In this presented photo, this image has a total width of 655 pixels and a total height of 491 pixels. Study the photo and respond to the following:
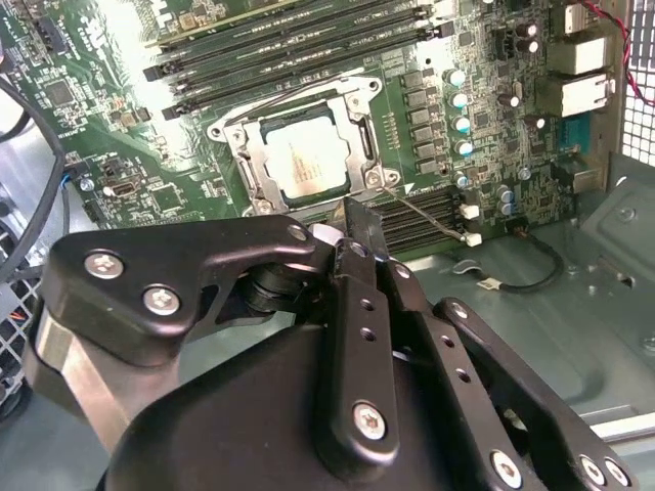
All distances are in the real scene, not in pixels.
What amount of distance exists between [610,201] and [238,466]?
0.770 ft

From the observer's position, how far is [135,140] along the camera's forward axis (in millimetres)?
239

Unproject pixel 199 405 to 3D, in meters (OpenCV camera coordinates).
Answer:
(-0.019, 0.024, 0.059)

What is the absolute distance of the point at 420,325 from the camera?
0.10 metres

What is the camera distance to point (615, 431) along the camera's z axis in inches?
5.87

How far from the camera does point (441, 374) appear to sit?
82 mm

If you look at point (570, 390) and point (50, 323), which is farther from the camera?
point (570, 390)

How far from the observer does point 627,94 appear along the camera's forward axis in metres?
0.20

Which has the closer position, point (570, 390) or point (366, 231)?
point (366, 231)

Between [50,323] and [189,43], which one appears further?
[189,43]

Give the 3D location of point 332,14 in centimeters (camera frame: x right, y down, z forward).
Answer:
(0.3, -12.0, 21.1)

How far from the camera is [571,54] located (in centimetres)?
20.4

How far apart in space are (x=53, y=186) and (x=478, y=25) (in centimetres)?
24.7

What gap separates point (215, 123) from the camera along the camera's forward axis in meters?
0.23

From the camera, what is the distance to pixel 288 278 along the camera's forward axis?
110 mm

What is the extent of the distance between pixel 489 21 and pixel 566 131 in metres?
0.08

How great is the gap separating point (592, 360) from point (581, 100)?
0.433 feet

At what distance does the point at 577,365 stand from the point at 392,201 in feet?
0.45

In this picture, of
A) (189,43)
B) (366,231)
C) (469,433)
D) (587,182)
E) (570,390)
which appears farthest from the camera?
(587,182)

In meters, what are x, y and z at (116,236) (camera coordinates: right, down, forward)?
(-0.040, -0.001, 0.077)

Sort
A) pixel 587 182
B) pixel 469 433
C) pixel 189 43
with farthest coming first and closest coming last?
pixel 587 182 → pixel 189 43 → pixel 469 433

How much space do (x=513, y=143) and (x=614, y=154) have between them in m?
0.05

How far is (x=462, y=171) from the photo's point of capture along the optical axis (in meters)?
0.26
